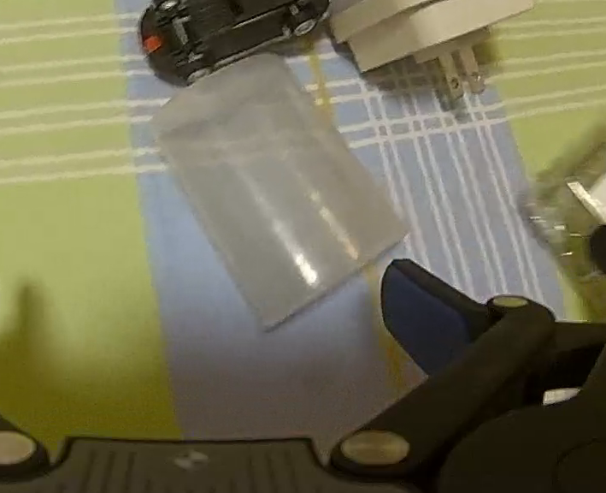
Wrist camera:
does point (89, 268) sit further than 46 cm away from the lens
no
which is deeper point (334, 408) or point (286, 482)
Point (334, 408) is farther.
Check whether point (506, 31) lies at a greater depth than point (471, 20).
yes
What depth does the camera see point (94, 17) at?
Close to 20.7 cm.
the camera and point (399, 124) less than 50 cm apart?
yes
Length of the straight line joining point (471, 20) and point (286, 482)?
It's about 16.4 cm.
